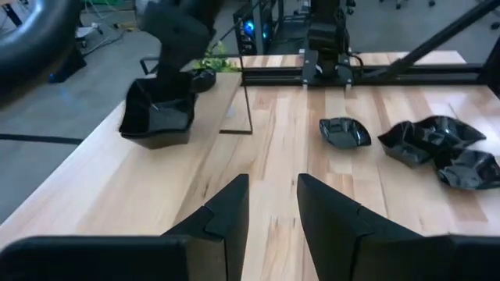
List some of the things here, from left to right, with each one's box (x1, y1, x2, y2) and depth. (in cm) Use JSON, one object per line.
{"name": "green potted plant", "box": [191, 41, 239, 93], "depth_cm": 43.9}
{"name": "black computer tower", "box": [233, 0, 276, 55], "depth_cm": 260.5}

